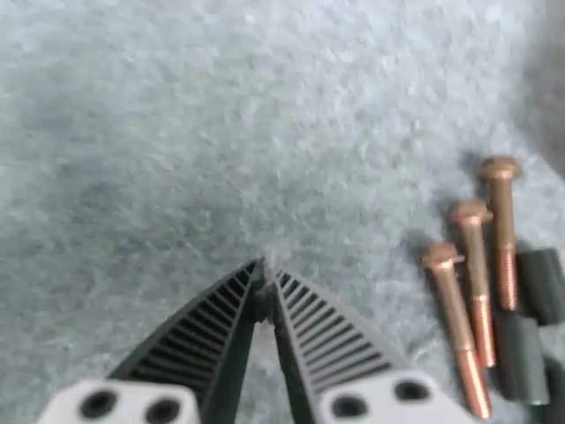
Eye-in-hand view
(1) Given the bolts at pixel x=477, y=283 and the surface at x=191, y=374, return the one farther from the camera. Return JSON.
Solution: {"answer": "bolts at pixel x=477, y=283"}
